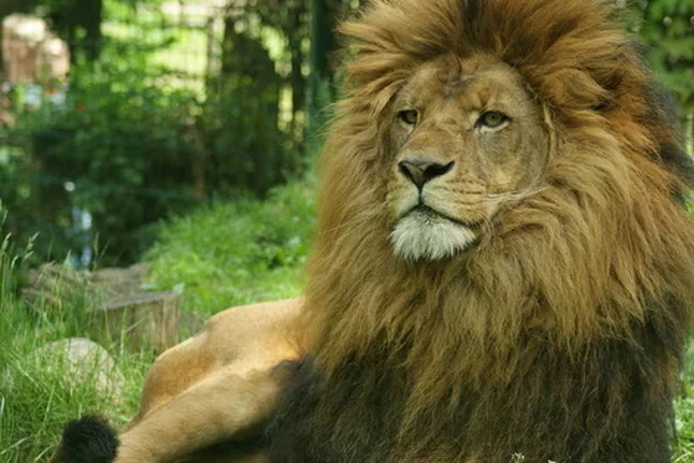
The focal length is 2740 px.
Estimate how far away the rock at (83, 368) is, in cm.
954.7
